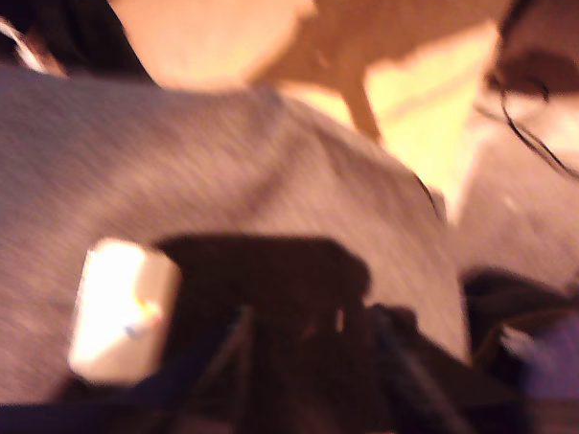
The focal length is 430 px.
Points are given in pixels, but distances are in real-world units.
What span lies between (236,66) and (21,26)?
0.759 feet

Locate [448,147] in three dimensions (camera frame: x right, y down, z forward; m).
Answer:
(0.142, -0.062, 0.387)

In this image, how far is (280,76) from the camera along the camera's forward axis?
0.426m

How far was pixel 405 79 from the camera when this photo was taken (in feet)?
1.333

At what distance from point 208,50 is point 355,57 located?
14.7cm

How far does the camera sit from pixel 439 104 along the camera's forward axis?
1.298 feet

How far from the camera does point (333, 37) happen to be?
0.433 m

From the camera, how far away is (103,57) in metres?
0.433

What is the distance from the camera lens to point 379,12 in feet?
1.428

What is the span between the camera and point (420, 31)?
0.421 meters

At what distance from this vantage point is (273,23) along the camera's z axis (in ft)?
1.463

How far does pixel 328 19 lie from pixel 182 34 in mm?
150

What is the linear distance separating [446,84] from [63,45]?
14.48 inches

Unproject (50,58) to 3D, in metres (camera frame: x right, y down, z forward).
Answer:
(-0.238, -0.158, 0.440)

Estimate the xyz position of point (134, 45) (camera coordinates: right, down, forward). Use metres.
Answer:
(-0.158, -0.175, 0.451)

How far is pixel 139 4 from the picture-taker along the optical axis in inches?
18.57

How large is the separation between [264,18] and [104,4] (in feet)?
0.535

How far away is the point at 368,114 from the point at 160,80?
20.6 cm
